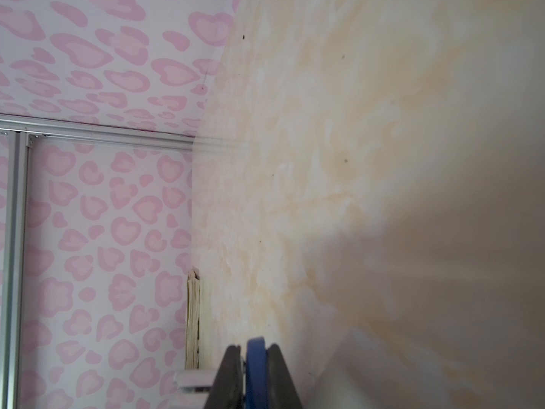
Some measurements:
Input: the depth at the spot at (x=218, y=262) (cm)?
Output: Approx. 30.5 cm.
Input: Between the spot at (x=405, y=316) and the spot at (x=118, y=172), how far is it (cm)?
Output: Approx. 73.1 cm.
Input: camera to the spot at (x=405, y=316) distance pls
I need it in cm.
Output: Approx. 7.3 cm.
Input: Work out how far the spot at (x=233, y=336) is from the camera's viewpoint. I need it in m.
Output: Approx. 0.237 m.
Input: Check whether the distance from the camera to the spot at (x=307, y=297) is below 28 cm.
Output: Yes.
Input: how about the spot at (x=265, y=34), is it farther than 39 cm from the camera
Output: No.
